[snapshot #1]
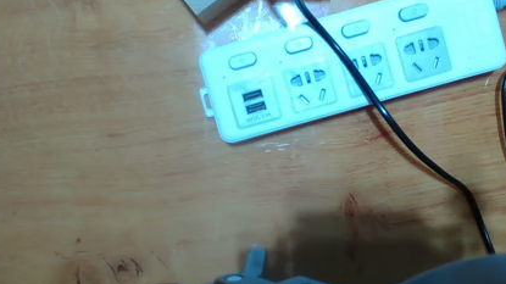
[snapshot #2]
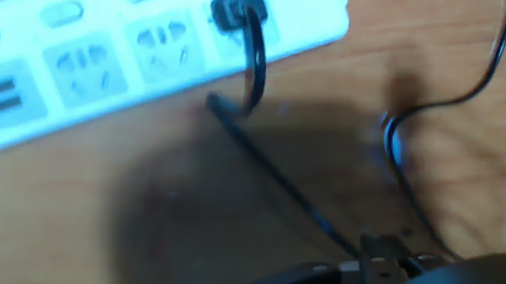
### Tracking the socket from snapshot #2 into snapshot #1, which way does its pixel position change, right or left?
Right.

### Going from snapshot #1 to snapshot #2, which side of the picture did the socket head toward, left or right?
Left.

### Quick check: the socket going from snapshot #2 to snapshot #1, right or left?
Right.

